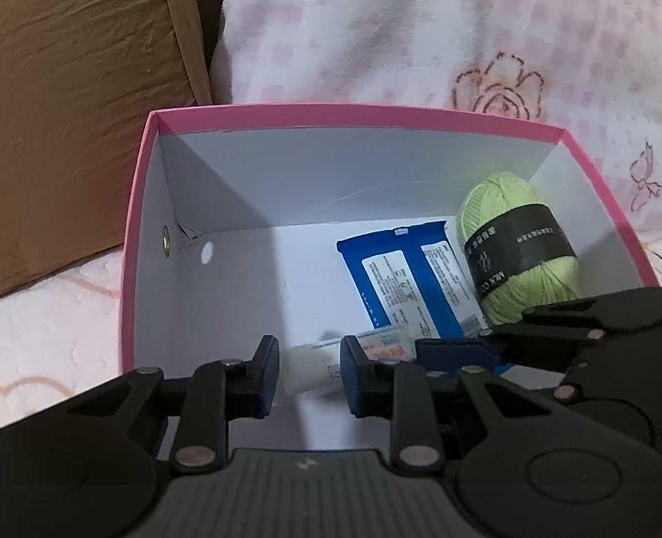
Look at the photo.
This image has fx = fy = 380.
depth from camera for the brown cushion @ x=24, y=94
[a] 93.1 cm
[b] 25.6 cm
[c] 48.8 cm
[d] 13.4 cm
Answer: d
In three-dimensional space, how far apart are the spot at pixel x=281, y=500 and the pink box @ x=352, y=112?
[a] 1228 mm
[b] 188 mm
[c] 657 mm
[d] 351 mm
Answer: b
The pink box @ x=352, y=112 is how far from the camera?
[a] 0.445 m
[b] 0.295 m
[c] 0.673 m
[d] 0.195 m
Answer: d
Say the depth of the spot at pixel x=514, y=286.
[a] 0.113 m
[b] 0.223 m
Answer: b
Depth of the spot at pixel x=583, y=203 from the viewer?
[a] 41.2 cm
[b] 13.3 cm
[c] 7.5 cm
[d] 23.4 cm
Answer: d
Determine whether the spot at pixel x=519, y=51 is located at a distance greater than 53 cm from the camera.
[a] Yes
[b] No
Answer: b
